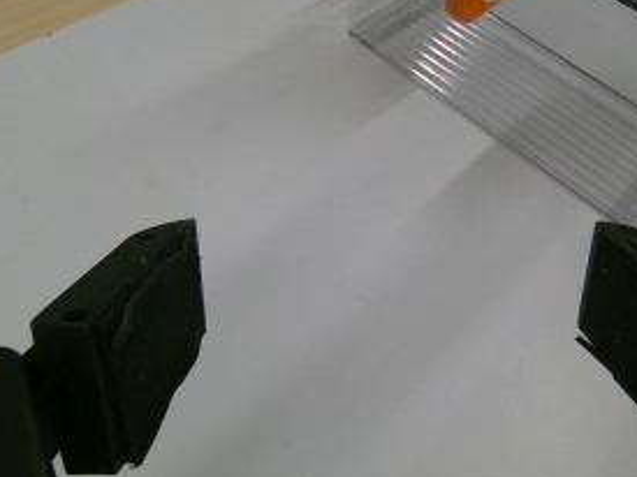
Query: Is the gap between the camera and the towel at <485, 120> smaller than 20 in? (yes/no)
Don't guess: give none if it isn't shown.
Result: none
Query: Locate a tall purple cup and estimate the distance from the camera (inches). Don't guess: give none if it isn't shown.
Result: none
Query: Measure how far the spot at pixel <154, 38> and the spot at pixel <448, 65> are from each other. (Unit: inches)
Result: ~8.2 in
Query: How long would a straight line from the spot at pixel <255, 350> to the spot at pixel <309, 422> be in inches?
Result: ~1.7 in
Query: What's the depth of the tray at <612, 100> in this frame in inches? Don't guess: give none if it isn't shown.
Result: ~10.0 in
